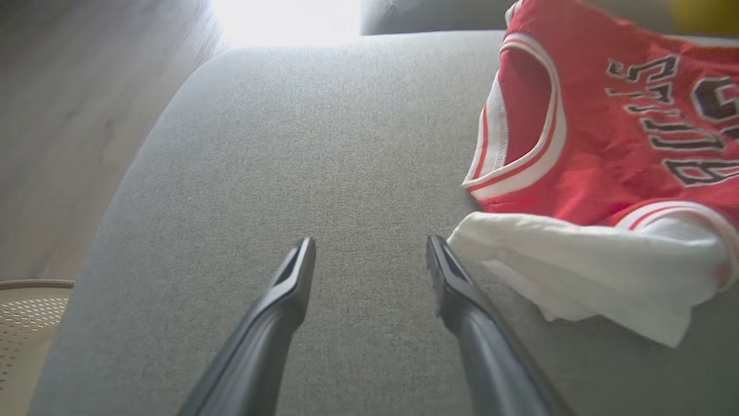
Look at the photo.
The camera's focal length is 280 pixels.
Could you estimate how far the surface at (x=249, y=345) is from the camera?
Roughly 6.5 cm
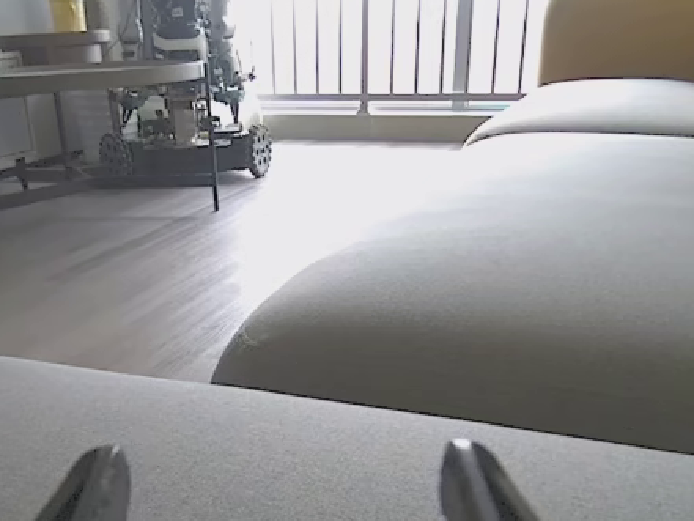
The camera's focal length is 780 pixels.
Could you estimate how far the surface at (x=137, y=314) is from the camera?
Roughly 161.5 cm
